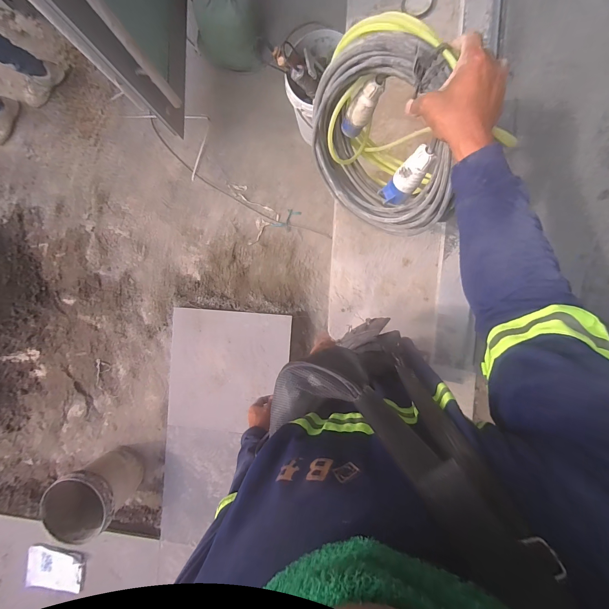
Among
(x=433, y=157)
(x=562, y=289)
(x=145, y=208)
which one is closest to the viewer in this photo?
(x=562, y=289)

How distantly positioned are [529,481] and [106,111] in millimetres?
2190

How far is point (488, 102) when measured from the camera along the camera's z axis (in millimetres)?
360

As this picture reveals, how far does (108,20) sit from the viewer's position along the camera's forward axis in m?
0.866

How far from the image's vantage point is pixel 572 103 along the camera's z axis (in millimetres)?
537

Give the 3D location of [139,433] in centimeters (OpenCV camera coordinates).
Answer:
(-94.0, 73.6, 163.5)

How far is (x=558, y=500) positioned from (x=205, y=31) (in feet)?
6.042

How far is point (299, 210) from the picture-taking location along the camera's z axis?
1.443 m

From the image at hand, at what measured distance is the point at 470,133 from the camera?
35.7cm

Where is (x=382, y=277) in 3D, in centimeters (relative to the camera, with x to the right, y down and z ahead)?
(24.4, -8.4, 89.9)

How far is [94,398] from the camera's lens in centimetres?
159.6

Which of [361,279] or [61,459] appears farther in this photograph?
[61,459]

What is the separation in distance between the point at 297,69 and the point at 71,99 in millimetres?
1462

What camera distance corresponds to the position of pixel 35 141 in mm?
1621

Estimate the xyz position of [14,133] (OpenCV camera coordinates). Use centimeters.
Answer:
(-162.5, -96.0, 160.8)

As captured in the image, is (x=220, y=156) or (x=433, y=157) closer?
(x=433, y=157)

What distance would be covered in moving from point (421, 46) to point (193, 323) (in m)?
1.319

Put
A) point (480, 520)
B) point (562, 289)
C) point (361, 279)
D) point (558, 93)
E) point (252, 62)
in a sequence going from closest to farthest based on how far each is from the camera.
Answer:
point (480, 520)
point (562, 289)
point (558, 93)
point (361, 279)
point (252, 62)

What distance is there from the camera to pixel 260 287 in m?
1.452

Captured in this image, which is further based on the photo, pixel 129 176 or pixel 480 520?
pixel 129 176

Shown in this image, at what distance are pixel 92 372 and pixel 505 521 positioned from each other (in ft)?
6.347

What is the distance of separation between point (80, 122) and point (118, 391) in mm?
1505

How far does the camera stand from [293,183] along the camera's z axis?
1439 mm
